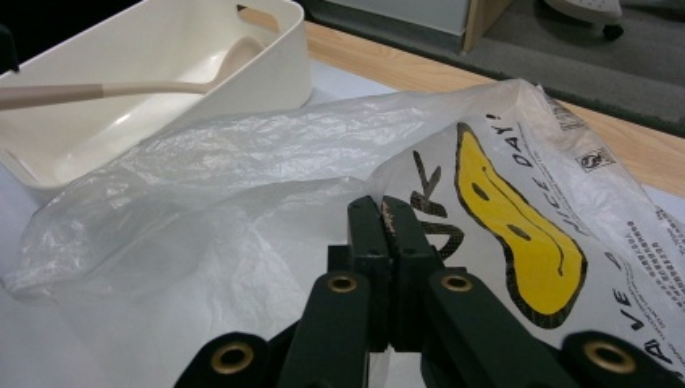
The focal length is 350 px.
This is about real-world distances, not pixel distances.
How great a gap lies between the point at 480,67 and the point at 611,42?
20.14 inches

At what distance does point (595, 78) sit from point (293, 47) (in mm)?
1350

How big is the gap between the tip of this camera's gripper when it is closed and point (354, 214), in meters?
0.014

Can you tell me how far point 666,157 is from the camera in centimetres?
32.6

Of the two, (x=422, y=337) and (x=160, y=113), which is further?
(x=160, y=113)

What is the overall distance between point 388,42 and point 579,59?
737 mm

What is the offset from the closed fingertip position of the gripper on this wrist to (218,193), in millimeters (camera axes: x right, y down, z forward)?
(-83, -7, 99)

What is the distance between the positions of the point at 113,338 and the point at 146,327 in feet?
0.084

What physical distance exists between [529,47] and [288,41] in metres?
1.412

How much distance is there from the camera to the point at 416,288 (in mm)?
76

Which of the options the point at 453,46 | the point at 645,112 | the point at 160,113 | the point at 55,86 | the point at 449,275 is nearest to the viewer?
the point at 449,275

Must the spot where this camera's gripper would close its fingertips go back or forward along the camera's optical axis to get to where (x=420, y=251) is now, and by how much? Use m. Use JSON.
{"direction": "back", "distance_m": 0.034}

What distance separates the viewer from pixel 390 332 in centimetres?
8.0

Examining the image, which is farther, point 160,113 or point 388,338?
point 160,113

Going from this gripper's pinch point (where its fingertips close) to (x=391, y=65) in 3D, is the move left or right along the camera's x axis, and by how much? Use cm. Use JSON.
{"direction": "right", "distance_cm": 5.6}

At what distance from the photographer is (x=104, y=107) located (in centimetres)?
40.0

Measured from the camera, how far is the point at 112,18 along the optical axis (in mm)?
372

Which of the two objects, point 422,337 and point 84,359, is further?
point 84,359

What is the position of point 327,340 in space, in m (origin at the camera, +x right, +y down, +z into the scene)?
(-0.002, 0.023, 0.055)

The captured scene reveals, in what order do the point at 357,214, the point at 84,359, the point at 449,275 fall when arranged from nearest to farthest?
the point at 449,275
the point at 357,214
the point at 84,359

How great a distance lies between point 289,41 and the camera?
31.9 centimetres

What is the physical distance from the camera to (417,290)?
0.250 ft

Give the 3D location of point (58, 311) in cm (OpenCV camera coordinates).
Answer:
(-22.7, 9.4, 27.9)

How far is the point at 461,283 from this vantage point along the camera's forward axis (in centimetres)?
7.1

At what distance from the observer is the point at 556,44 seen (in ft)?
4.545

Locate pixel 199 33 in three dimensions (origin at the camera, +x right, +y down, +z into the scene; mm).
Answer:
(-182, -205, 446)

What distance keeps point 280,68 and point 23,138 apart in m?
0.265
